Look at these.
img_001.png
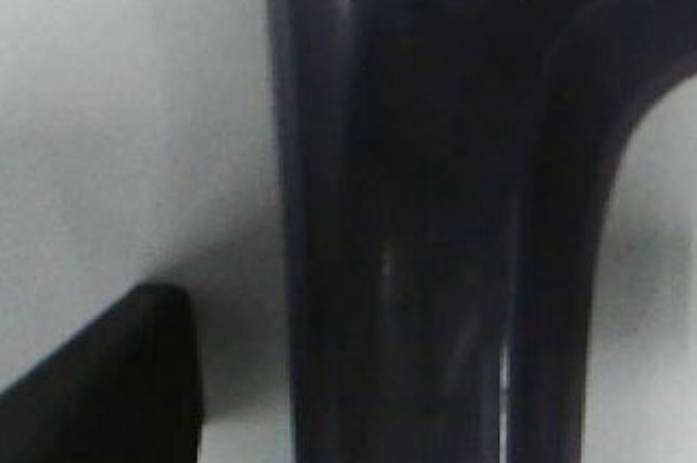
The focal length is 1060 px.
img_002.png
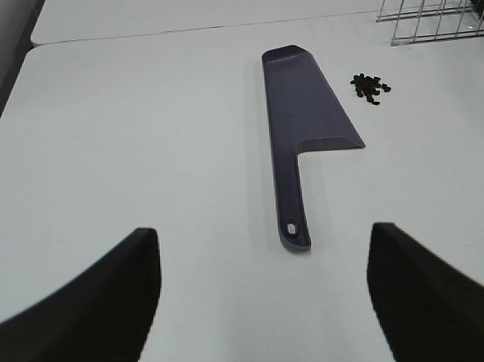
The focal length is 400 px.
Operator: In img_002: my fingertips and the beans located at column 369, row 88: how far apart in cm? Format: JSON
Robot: {"answer_cm": 44.6}
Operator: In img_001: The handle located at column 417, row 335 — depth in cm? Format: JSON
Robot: {"answer_cm": 12.4}
